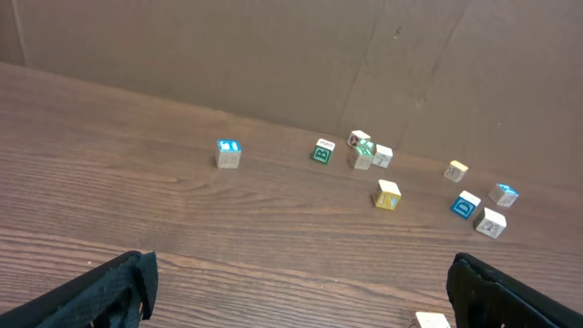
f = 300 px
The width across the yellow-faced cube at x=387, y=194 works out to 3.5 cm.
